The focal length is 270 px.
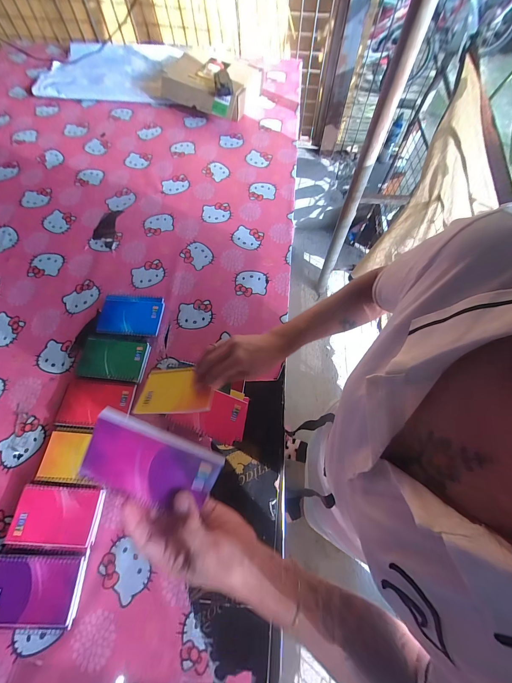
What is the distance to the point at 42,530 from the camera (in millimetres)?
461

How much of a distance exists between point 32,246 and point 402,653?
102.5 cm

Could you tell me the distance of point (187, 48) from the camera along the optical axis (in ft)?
3.75

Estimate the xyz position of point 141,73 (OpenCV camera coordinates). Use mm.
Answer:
(-432, -1011, 1012)

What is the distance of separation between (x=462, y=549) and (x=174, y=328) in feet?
1.89

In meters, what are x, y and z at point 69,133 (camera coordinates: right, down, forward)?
(-0.618, -0.692, 0.902)

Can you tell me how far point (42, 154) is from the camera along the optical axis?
0.86 metres

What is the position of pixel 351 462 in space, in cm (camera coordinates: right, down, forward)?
(10.2, 12.6, 28.7)

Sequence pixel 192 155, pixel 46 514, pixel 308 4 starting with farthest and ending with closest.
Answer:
1. pixel 308 4
2. pixel 192 155
3. pixel 46 514

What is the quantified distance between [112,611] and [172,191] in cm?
92.9

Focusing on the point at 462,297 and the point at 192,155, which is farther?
the point at 192,155

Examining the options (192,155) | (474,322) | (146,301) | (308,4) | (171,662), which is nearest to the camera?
(474,322)

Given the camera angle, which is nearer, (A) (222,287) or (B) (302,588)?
(B) (302,588)

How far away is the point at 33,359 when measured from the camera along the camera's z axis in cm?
60.1

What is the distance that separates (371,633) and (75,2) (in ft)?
6.55

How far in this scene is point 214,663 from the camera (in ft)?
1.36

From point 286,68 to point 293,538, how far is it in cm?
202.1

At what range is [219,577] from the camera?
0.891 ft

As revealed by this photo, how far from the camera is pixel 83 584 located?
1.465ft

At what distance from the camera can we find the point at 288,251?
70.3 cm

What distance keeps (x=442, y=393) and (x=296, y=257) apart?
5.750ft

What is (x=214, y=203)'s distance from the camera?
0.78m

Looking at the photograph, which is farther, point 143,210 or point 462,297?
point 143,210
